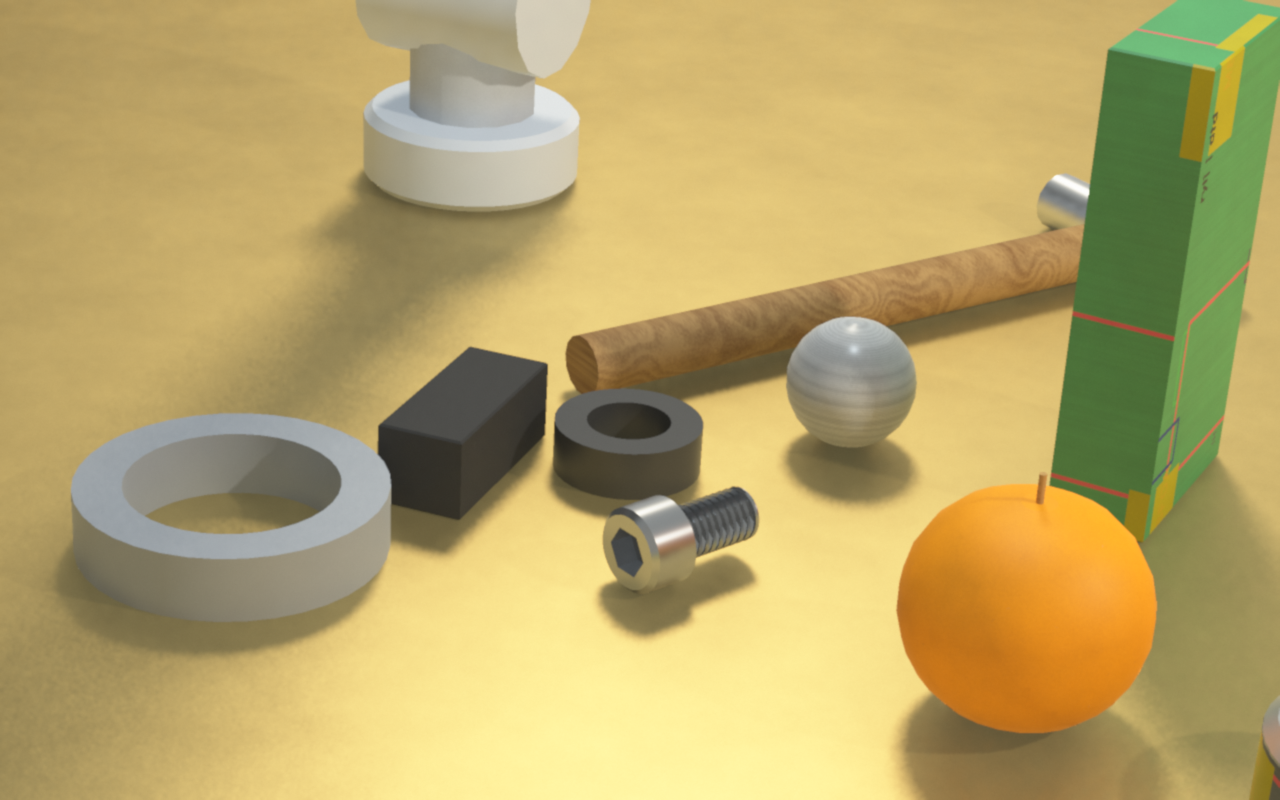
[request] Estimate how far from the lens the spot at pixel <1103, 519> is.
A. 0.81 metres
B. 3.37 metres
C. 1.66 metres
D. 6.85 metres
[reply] A.
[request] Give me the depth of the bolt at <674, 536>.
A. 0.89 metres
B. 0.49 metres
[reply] A.
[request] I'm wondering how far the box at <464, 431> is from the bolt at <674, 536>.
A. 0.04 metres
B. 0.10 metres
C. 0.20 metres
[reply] B.
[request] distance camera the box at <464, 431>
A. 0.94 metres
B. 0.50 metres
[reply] A.
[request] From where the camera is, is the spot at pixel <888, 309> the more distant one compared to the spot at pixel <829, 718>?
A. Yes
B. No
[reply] A.
